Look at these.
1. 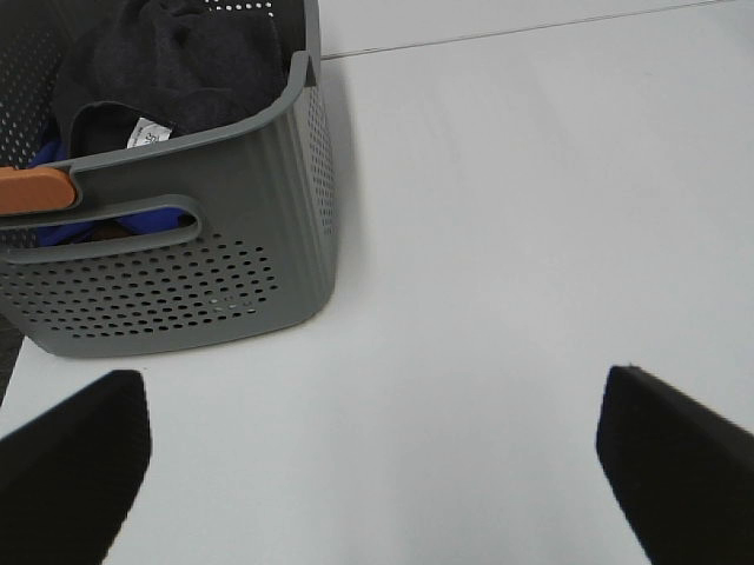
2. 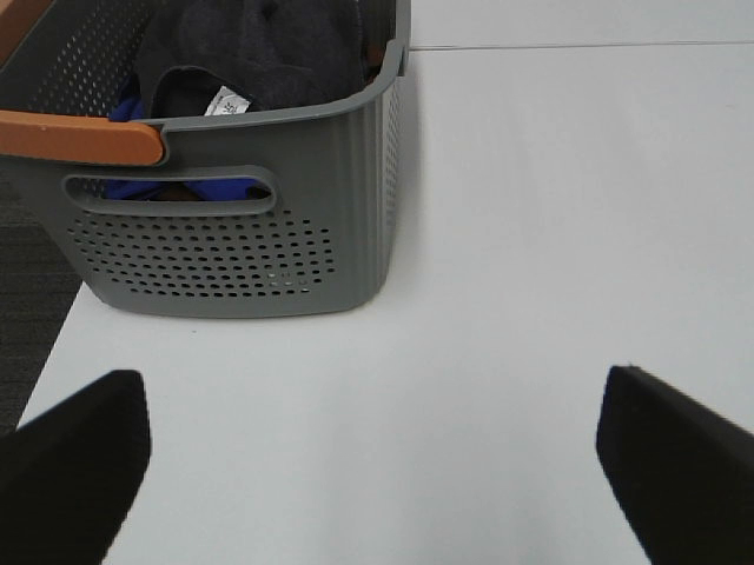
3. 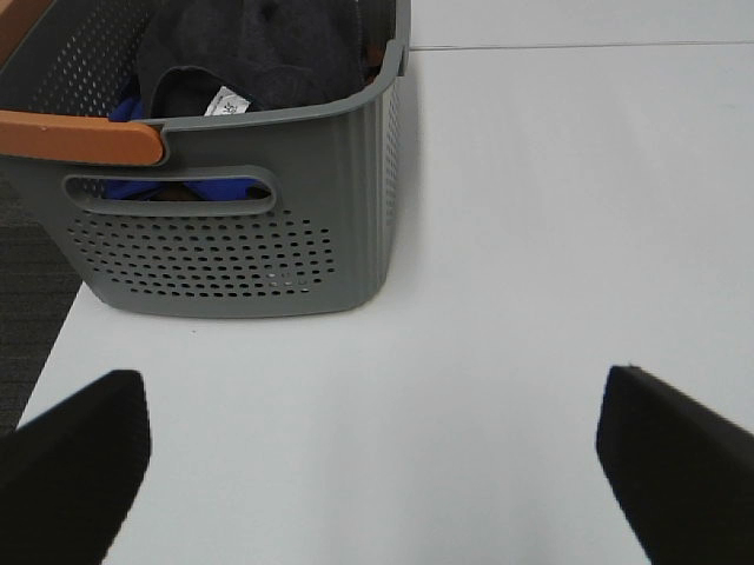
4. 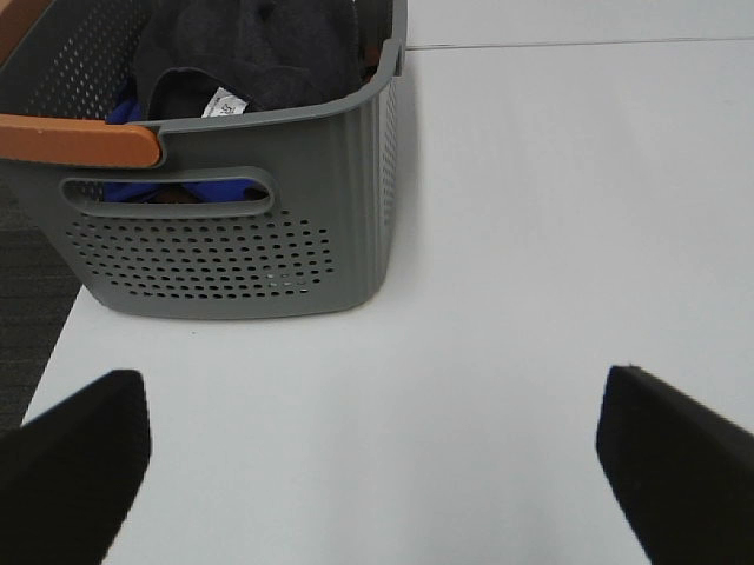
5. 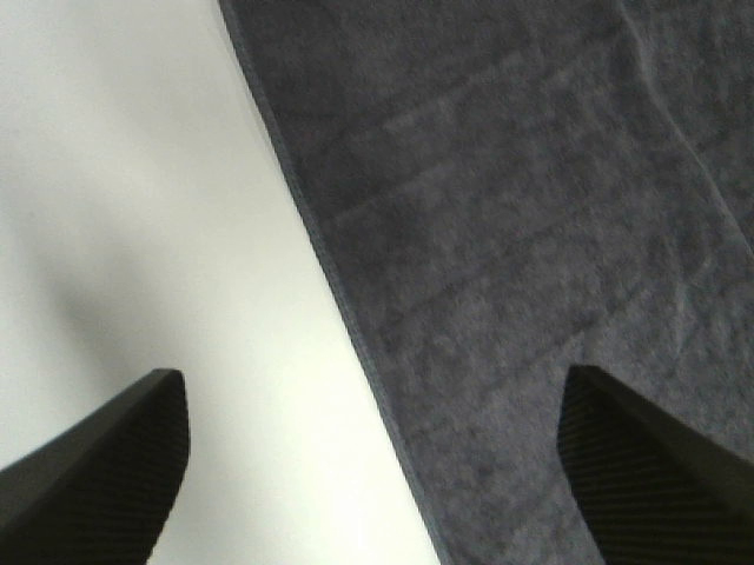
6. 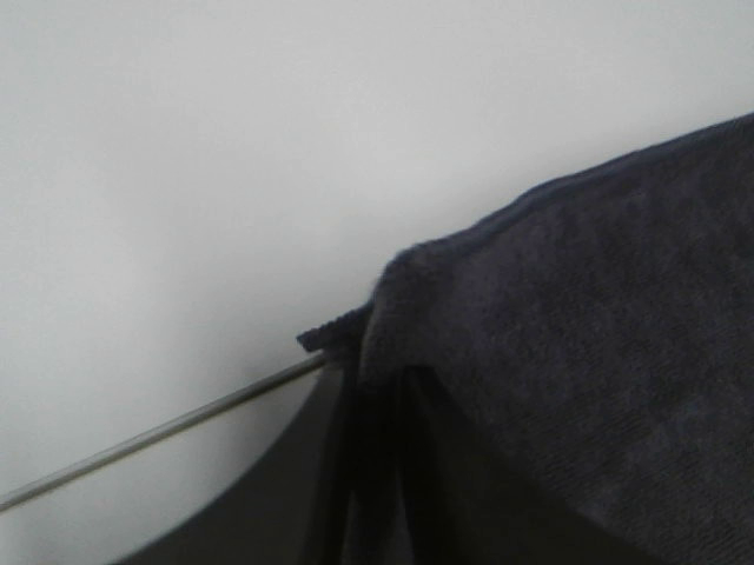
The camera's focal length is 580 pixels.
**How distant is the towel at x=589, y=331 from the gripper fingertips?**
9 centimeters

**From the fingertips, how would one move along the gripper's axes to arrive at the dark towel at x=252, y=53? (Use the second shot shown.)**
10 centimeters left, 6 centimeters up and 43 centimeters forward

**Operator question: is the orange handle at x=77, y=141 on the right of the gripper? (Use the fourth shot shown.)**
No

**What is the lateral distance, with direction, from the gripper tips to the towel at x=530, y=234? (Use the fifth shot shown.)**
8 centimeters right

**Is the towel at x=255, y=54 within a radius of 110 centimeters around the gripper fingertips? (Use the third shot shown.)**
Yes

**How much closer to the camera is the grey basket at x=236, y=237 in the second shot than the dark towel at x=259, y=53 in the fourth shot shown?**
14 centimeters

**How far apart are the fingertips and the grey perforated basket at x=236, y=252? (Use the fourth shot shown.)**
27 centimeters

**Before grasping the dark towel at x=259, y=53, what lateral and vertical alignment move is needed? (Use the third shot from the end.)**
9 centimeters left and 6 centimeters up

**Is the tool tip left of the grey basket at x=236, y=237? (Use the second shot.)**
No

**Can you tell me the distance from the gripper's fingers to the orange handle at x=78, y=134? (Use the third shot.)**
25 centimeters

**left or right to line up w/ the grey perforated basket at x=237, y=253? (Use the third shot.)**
Left

